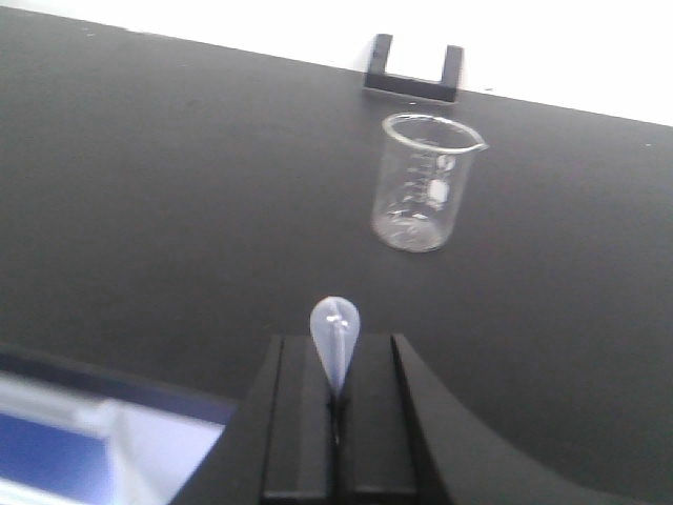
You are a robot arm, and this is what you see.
[request] Say the depth of the spot at pixel <482, 119>. (Unit: cm)
[reply] 77.0 centimeters.
[request] What is the distance between the camera and the spot at pixel <233, 270>, in cm?
[reply] 38.5 centimeters.
[request] Does the spot at pixel <170, 338> appear closer to the camera than the spot at pixel <655, 67> in this picture?
[reply] Yes.
[request] How much deeper does the spot at pixel <665, 79> sit in the image than the spot at pixel <52, 205>, in cm?
[reply] 39.2 centimeters.
[request] If you measured straight from the spot at pixel <52, 205> to the spot at pixel <661, 226> with a ruler, what would you get, in cm?
[reply] 57.5 centimeters.
[request] Please give distance of the spot at pixel <170, 338> from the spot at pixel <482, 119>. (Unit: cm)
[reply] 59.9 centimeters.
